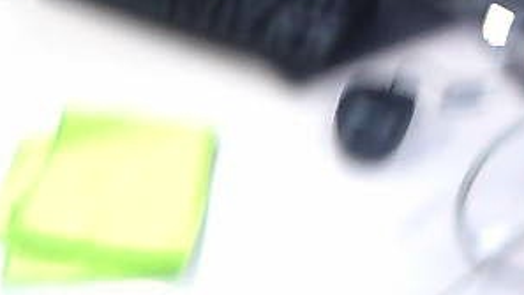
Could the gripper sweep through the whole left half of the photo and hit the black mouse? no
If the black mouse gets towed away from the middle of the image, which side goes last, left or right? left
